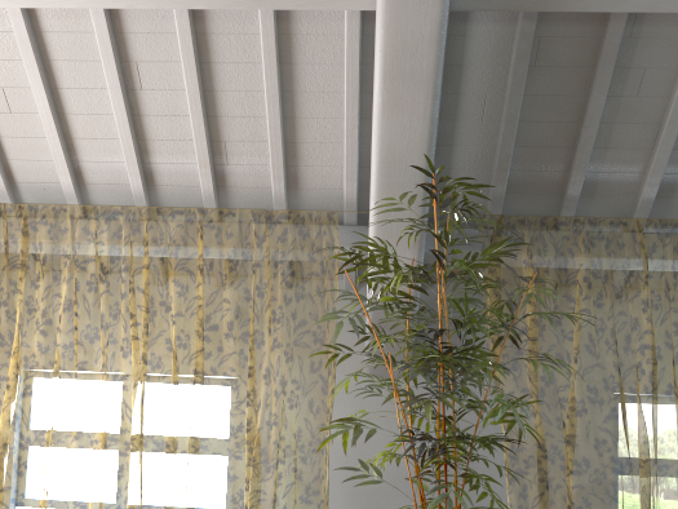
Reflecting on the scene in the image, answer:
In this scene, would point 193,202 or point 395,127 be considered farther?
point 193,202

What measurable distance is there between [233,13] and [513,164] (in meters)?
1.89

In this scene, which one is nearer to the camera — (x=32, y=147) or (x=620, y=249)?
(x=32, y=147)

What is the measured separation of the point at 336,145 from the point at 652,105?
1718 mm

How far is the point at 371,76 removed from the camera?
6.15 meters

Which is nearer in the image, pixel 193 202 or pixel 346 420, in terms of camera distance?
pixel 346 420

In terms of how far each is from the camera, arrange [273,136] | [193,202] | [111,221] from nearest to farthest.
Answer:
1. [273,136]
2. [193,202]
3. [111,221]

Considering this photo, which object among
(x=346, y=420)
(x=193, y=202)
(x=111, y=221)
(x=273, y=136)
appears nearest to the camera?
(x=346, y=420)

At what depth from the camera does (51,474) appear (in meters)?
14.5

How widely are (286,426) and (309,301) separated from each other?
158cm

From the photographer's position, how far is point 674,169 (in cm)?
666

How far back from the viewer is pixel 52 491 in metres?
14.4

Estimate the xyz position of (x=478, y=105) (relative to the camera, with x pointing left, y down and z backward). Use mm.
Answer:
(-748, -803, -6296)

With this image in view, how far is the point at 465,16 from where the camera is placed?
5798mm

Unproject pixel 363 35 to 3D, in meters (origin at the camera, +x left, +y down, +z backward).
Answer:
(-0.12, -1.11, -5.91)

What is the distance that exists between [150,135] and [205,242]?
7.81 meters

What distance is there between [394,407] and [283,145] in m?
2.01

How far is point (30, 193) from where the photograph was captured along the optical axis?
703cm

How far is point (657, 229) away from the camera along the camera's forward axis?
487 inches

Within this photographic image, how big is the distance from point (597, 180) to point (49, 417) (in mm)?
17015

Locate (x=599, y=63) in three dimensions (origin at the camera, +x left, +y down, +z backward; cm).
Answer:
(-131, -96, -595)

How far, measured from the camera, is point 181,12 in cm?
574

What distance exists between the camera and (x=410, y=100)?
546 centimetres
